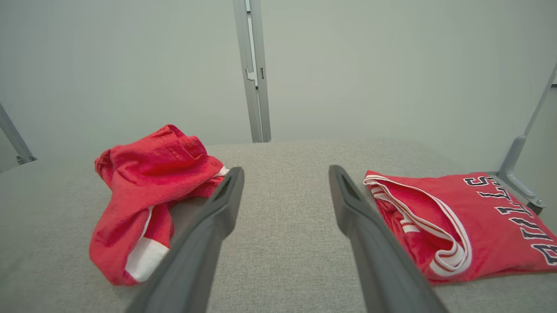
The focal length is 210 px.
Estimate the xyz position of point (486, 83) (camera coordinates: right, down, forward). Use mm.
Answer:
(712, -245, 700)

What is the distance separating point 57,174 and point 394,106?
37.75 inches

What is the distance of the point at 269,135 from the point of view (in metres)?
0.834

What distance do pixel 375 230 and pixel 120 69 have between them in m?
0.914

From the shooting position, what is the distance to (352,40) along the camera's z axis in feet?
2.189

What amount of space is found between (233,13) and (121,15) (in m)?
0.347

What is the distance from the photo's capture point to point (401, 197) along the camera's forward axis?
0.275m

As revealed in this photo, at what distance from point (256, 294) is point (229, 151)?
318mm

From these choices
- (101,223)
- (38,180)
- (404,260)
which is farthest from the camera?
(38,180)

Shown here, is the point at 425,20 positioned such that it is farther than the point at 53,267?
Yes

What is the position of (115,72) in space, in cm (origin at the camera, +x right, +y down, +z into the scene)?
(-55.6, -28.4, 71.6)

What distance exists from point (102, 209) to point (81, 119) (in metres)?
0.717

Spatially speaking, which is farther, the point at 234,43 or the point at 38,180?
the point at 234,43

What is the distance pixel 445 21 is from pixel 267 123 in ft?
2.116

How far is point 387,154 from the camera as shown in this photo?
0.436m

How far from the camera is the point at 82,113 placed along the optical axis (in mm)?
786

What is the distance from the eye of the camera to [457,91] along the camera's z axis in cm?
72.1

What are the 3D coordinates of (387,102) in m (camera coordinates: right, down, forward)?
(0.385, -0.188, 0.752)

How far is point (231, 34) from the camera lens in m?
0.665

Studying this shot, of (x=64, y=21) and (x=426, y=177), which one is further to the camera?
(x=64, y=21)

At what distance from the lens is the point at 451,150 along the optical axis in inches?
32.54

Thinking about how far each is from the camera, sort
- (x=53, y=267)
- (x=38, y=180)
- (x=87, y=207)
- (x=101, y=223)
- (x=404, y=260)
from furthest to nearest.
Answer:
(x=38, y=180), (x=87, y=207), (x=53, y=267), (x=101, y=223), (x=404, y=260)

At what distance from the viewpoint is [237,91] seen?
74.7 centimetres
